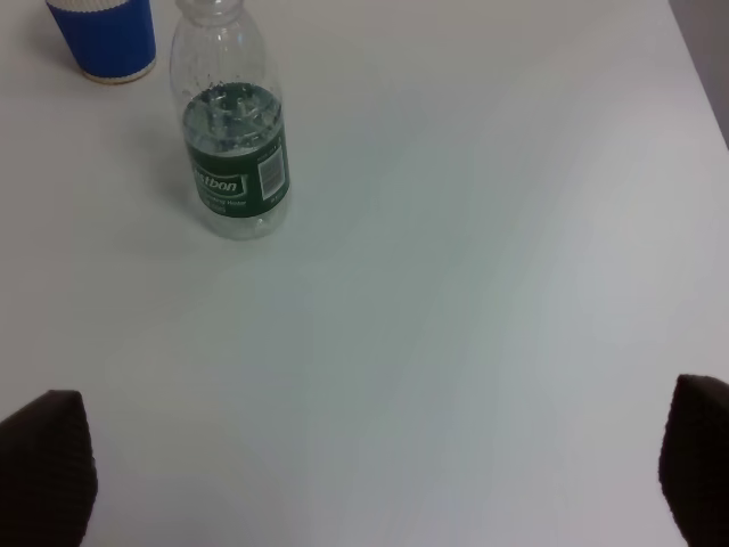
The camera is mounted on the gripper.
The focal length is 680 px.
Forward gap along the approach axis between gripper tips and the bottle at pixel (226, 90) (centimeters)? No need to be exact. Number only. 27
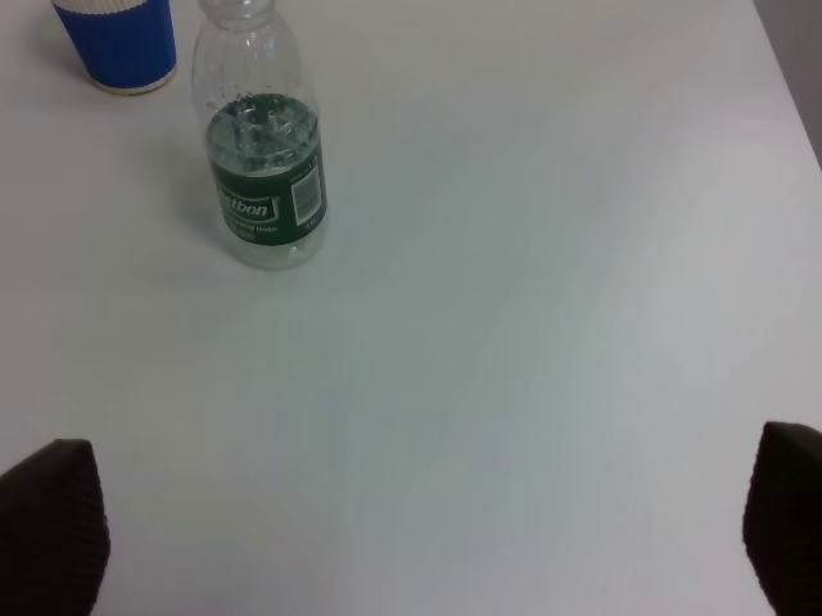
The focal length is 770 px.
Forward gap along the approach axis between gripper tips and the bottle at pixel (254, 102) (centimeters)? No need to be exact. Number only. 27
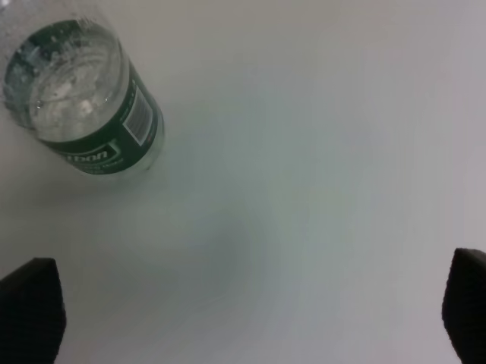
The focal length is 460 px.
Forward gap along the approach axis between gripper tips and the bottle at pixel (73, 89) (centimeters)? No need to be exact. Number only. 8
